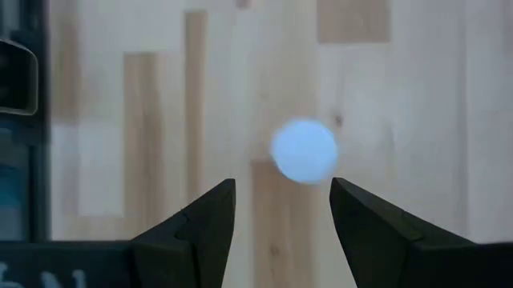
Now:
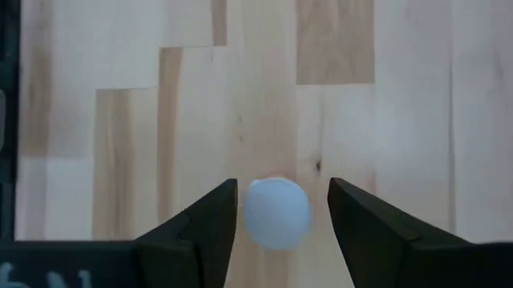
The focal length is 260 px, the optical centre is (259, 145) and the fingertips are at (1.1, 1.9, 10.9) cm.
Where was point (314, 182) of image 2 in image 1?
[334, 135]
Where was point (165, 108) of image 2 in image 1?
[191, 70]
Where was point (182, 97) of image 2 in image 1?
[207, 59]
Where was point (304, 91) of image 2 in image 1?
[323, 51]
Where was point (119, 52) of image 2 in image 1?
[143, 15]
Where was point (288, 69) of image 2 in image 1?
[309, 29]
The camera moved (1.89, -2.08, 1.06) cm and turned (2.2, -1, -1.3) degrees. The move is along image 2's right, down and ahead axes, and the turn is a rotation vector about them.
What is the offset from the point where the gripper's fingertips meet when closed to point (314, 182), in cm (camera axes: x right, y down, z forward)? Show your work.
Same point in image 1: (334, 135)
Lens distortion: small
With the camera's turn undone = (334, 135) rotated by (-2.2, 1, 1.3) degrees = (339, 147)
Shift in y = 147 - 182 = -35 px
Pixels from centre = 147 - 145 = 2 px
Depth = (focal length × move down - pixels from centre × move ahead) / shift = (260 × (-2.08) - 2 × 1.06) / (-35) = (-540.8 - 2.12) / (-35) = -542.92 / (-35) = 15.5 cm
Right of the camera = (x - centre x) × depth / focal length = (314 - 259) × 15.5 / 260 = 3.3 cm
Down from the camera = (y - centre y) × depth / focal length = (182 - 145) × 15.5 / 260 = 2.2 cm
Offset = (right, down, depth) - fingertips = (3.3, 2.2, 15.5) - (1.1, 1.9, 10.9) = (2.2, 0.3, 4.6) cm
Is that point where the fingertips would close? no
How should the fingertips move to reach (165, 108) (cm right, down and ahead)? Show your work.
Same point in image 1: (191, 70)
Lens distortion: small
With the camera's turn undone = (191, 70) rotated by (-2.2, 1, 1.3) degrees = (198, 80)
Shift in x = 198 - 165 = 33 px
Pixels from centre = 198 - 259 = -61 px
Depth = (focal length × move right - pixels from centre × move ahead) / shift = (260 × 1.89 - (-61) × 1.06) / 33 = (491.4 - (-64.66)) / 33 = 556.06 / 33 = 16.9 cm
Right of the camera = (x - centre x) × depth / focal length = (165 - 259) × 16.9 / 260 = -6.1 cm
Down from the camera = (y - centre y) × depth / focal length = (108 - 145) × 16.9 / 260 = -2.4 cm
Offset = (right, down, depth) - fingertips = (-6.1, -2.4, 16.9) - (1.1, 1.9, 10.9) = (-7.2, -4.3, 6.0) cm
Is that point where the fingertips would close? no
